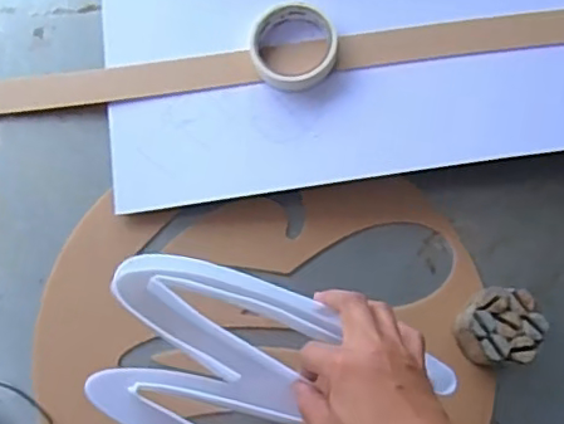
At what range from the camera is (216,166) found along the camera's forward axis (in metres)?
0.716

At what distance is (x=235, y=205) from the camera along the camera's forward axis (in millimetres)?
730

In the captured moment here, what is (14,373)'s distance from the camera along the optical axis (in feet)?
2.220

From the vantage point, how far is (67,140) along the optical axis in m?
0.738

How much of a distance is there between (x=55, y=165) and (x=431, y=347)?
0.427 m

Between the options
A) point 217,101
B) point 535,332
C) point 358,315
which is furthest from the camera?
point 217,101

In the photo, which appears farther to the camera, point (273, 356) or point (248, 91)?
point (248, 91)

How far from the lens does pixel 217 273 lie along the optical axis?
1.836 feet

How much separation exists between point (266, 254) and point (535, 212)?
11.10 inches

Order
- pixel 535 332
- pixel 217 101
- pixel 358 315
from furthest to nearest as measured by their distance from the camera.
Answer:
pixel 217 101 → pixel 535 332 → pixel 358 315

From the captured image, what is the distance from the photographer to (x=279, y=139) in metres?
0.720

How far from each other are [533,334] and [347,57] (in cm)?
32.6

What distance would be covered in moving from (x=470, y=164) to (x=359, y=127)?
0.120 meters

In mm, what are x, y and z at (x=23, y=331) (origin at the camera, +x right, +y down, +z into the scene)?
(-256, 118, 687)

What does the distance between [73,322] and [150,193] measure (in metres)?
0.150

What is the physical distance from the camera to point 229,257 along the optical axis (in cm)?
71.5

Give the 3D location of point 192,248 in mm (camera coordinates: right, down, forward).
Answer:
(-92, 37, 715)

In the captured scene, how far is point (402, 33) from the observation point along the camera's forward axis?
2.383ft

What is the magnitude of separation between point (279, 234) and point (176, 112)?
16.6 centimetres

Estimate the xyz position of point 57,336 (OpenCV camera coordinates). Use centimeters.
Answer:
(-22.3, 12.3, 68.7)

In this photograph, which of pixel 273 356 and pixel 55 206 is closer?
pixel 273 356

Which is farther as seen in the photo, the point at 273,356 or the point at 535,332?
the point at 535,332

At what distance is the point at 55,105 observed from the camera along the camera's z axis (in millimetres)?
759
